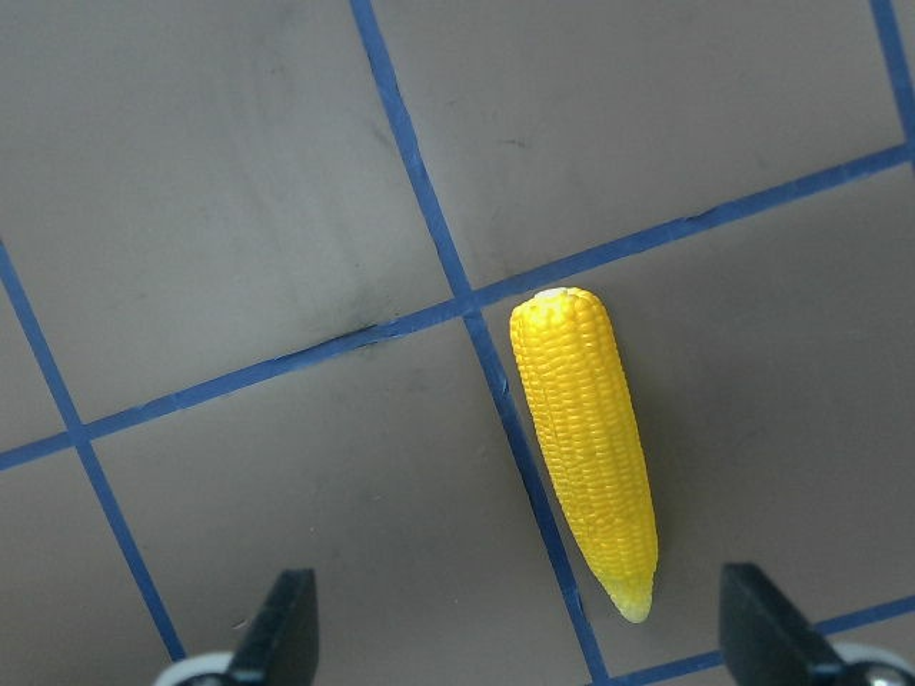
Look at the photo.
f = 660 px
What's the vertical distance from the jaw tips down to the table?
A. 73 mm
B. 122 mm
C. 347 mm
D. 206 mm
D
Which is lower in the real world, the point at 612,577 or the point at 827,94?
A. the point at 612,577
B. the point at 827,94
B
